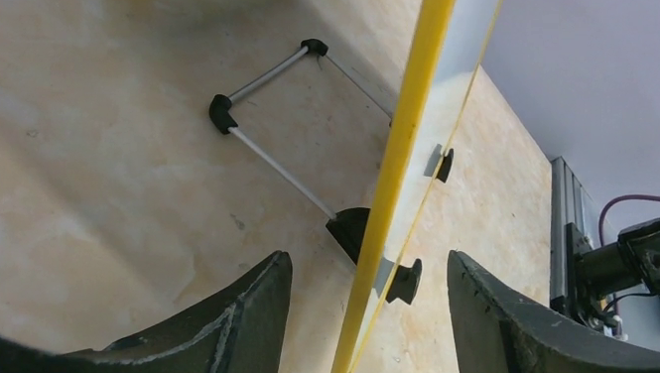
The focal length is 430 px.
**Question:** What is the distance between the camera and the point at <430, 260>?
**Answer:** Roughly 13.6 inches.

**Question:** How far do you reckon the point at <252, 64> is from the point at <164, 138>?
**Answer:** Roughly 4.0 inches.

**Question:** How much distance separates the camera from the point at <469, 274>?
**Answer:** Roughly 4.5 inches.

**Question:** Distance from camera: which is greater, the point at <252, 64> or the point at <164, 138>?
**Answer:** The point at <252, 64>.

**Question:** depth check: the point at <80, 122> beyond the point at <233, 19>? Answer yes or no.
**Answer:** No.

